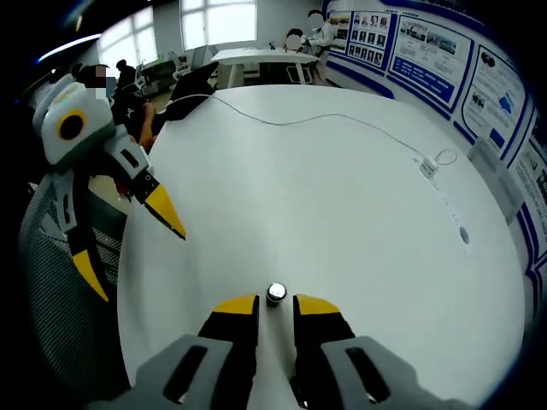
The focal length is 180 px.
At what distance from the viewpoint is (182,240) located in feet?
0.654

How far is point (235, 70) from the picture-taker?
1.401 meters

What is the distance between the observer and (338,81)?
9.100ft

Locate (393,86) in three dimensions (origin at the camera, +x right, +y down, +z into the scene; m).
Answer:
(1.643, -1.747, 1.678)

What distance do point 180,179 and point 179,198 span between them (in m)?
0.040

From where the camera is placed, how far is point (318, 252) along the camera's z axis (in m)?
0.200

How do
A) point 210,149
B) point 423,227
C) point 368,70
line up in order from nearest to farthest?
point 423,227
point 210,149
point 368,70

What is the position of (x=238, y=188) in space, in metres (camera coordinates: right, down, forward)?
(-0.053, -0.032, 0.249)

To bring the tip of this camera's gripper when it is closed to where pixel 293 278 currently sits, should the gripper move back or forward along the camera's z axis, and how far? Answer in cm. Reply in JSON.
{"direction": "forward", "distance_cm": 5.6}

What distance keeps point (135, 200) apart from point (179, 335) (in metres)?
0.219

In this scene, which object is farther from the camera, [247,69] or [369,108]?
[247,69]

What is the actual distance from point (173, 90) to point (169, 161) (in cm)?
19.9

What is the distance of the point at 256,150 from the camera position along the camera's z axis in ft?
0.985

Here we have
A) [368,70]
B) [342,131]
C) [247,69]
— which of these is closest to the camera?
[342,131]

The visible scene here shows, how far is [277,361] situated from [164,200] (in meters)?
0.180

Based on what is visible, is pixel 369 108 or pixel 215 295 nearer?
pixel 215 295

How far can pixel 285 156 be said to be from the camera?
293mm

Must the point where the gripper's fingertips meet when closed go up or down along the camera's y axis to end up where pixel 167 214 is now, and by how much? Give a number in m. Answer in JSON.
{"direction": "up", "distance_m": 0.059}

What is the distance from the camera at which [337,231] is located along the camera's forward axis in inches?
8.50

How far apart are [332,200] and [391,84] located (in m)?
2.777

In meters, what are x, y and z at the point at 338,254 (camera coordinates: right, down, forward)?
(0.072, 0.051, 0.199)

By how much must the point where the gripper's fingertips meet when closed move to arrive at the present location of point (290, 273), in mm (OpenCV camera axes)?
(10, 6, 59)

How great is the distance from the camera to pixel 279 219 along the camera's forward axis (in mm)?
224

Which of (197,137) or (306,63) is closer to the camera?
(197,137)

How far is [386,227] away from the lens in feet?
0.726

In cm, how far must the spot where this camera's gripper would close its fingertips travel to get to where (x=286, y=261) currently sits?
6.7

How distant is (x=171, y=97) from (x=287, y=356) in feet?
1.744
